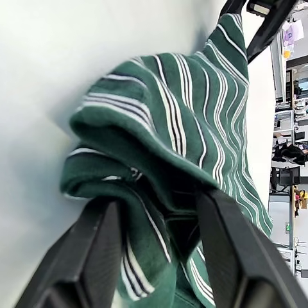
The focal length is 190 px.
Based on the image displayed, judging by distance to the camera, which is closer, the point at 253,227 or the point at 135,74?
the point at 253,227

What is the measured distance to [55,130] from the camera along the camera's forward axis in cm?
9.0

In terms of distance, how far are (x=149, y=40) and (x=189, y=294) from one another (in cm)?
17.3

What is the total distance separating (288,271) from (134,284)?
60 mm

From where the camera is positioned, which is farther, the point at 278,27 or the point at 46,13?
the point at 278,27

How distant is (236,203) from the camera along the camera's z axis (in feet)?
0.234

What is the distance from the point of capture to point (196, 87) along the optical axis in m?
0.149

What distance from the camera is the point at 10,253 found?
0.076m

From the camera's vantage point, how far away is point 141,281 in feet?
0.264

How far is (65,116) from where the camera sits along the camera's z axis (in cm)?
8.9

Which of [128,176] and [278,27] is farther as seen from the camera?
[278,27]

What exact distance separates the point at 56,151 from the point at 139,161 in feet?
0.119

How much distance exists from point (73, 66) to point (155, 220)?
0.269 ft

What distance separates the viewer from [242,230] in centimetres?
6.0

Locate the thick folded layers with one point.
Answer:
(158, 128)

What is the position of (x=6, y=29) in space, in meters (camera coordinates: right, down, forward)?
(-0.057, -0.048, 0.082)

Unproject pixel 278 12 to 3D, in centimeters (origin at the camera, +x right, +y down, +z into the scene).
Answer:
(13.3, -15.1, 20.7)

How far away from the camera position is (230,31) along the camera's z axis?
19.2cm
